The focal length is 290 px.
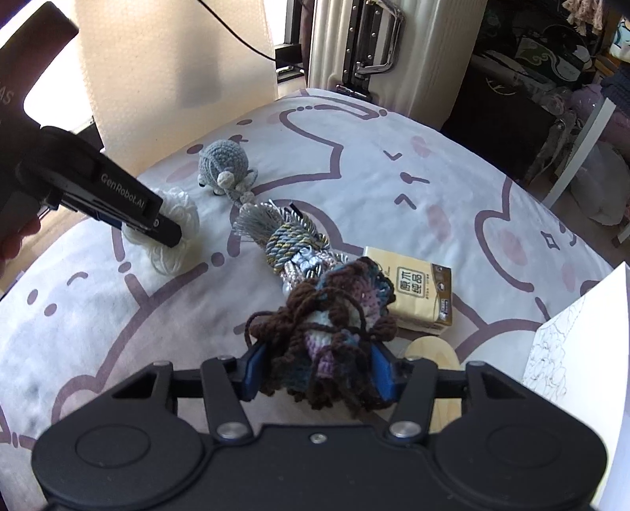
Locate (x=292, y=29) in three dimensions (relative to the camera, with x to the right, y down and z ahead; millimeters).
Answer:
(-49, -479, 487)

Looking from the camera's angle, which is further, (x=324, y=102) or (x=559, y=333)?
(x=324, y=102)

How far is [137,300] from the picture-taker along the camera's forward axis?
0.681 ft

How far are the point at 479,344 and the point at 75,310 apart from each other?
1.146 ft

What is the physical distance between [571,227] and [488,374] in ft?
2.809

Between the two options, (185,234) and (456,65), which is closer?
(185,234)

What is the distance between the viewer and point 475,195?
31.9 cm

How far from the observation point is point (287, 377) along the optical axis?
4.70 inches

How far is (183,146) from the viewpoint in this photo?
1.173 feet

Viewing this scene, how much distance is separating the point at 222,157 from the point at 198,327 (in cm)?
15.4

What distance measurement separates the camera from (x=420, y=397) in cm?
6.6

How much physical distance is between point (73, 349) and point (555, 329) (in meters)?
0.402

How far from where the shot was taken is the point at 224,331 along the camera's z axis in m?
0.200

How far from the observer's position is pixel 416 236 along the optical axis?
0.269 m

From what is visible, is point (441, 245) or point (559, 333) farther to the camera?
point (441, 245)

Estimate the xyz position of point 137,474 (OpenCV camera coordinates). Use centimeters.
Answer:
(-3.3, 3.9, 3.5)

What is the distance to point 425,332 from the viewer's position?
0.209m
